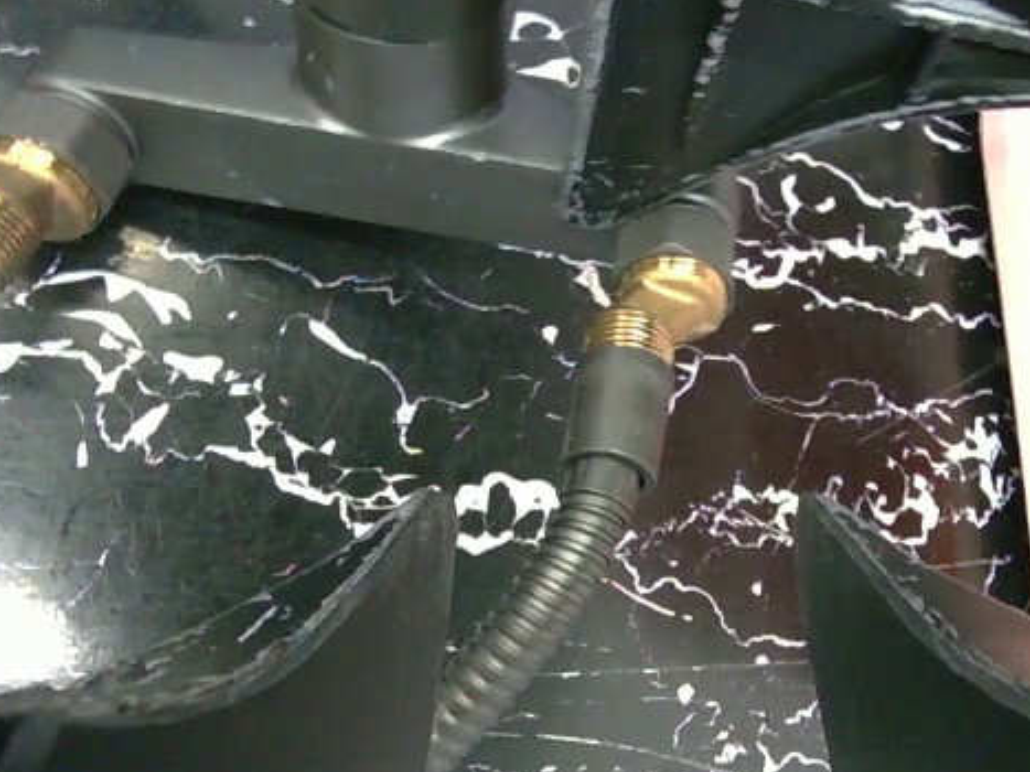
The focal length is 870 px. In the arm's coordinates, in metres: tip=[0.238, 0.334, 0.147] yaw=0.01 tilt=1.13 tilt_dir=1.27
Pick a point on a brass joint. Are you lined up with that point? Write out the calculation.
Brass joint: at (16, 199)
Going straight down, the gripper lands at: (566, 507)
Offset right in the image ~ -0.095 m
Offset up in the image ~ 0.064 m
Image right, in the arm's axes = (cos(yaw), sin(yaw)) = (cos(0.01), sin(0.01)) = (1.000, 0.010)
Image up, in the arm's axes = (-sin(yaw), cos(yaw)) = (-0.010, 1.000)
Move = offset right * image right + offset up * image up = -0.095 * (1.000, 0.010) + 0.064 * (-0.010, 1.000) = (-0.096, 0.063) m
Target = tip + move = (0.238, 0.334) + (-0.096, 0.063) = (0.142, 0.397) m
Length of the move = sqrt((-0.096)**2 + 0.063**2) = 0.115 m
Lined up (within 0.02 m)? 0.115 >= 0.02, so no
